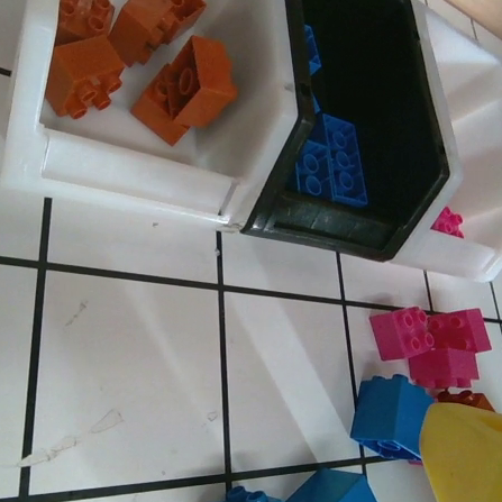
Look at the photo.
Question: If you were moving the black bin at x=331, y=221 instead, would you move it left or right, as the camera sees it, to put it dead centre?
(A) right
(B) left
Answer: B

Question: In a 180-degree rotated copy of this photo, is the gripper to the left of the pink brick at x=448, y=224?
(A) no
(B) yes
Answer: A

